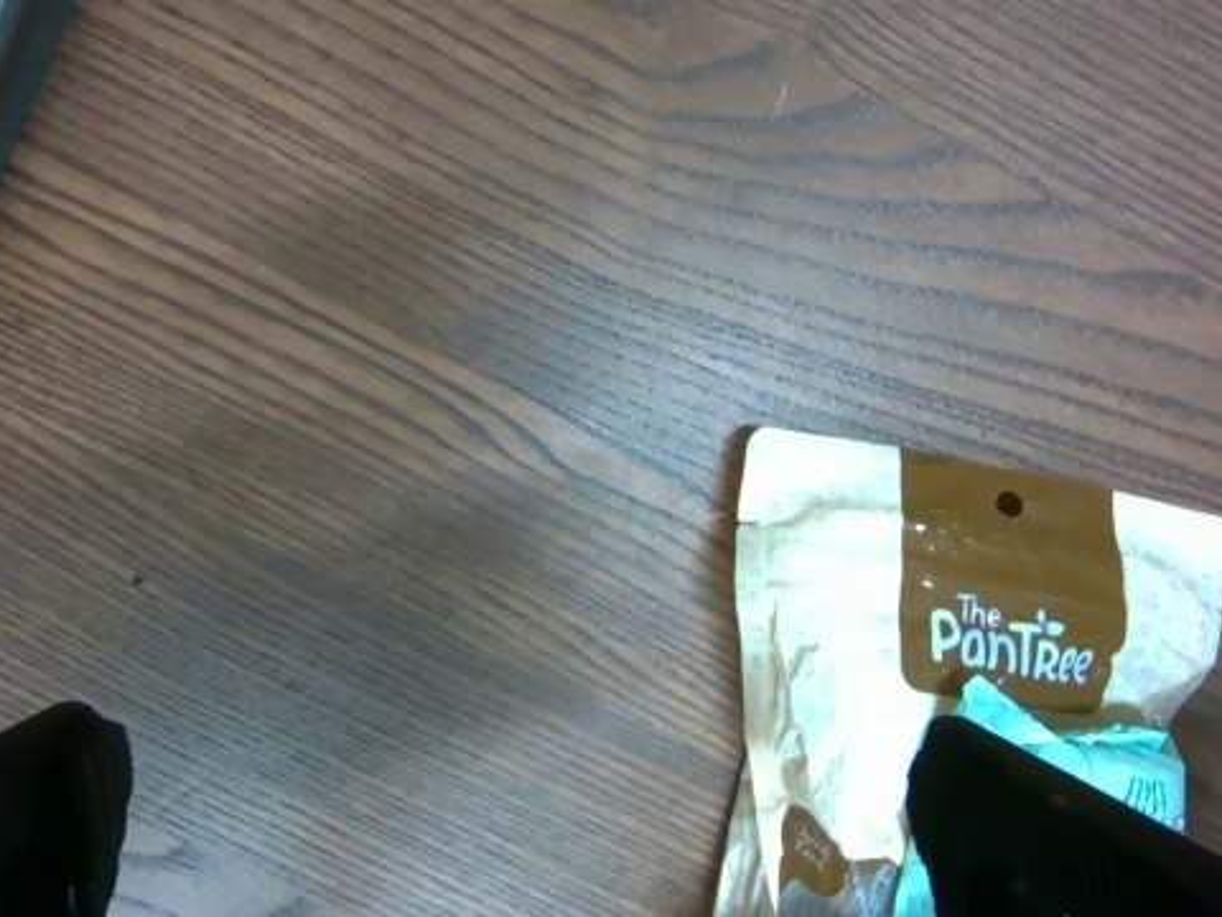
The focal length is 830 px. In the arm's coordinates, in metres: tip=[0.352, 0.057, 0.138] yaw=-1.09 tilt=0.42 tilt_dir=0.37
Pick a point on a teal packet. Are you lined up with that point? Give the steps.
Teal packet: pixel (1123, 760)
Spot straight below the gripper: (482, 556)
Error right in the picture ~ 0.183 m
Error up in the picture ~ -0.056 m
Picture right, in the arm's axes = (cos(yaw), sin(yaw)) = (cos(-1.09), sin(-1.09)) = (0.462, -0.887)
Picture up, in the arm's axes = (-sin(yaw), cos(yaw)) = (0.887, 0.462)
Move = error right * picture right + error up * picture up = 0.183 * (0.462, -0.887) + (-0.056) * (0.887, 0.462) = (0.035, -0.188) m
Target = tip + move = (0.352, 0.057) + (0.035, -0.188) = (0.387, -0.131) m
Length of the move = sqrt(0.035**2 + (-0.188)**2) = 0.191 m
Lined up (within 0.02 m)? 0.191 >= 0.02, so no
